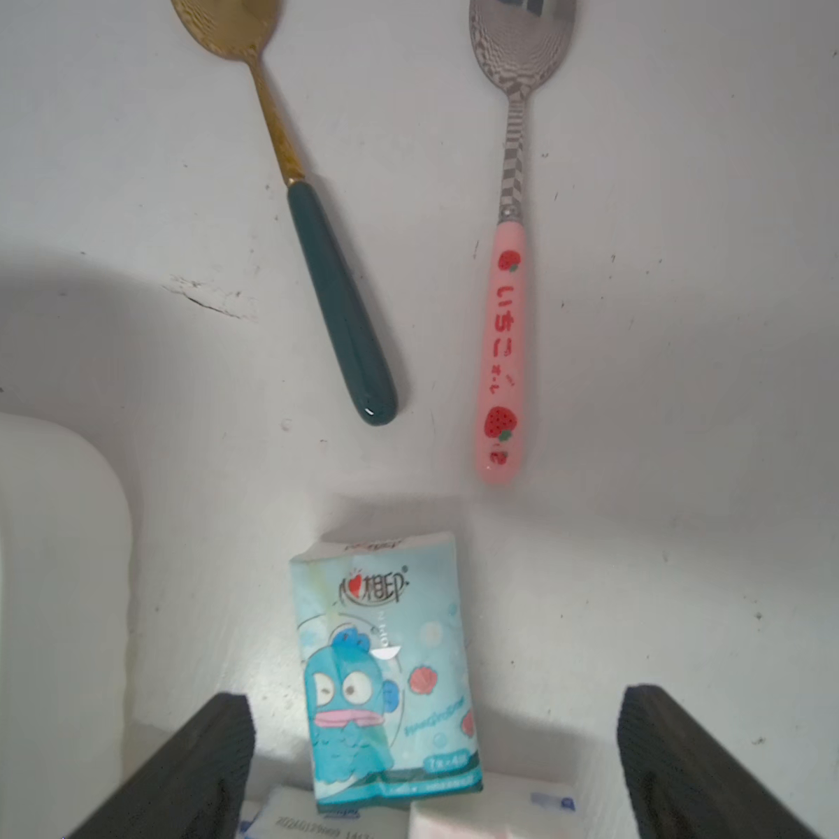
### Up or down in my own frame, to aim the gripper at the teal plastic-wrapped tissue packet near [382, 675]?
down

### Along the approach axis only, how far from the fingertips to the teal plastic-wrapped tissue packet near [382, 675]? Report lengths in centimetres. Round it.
4

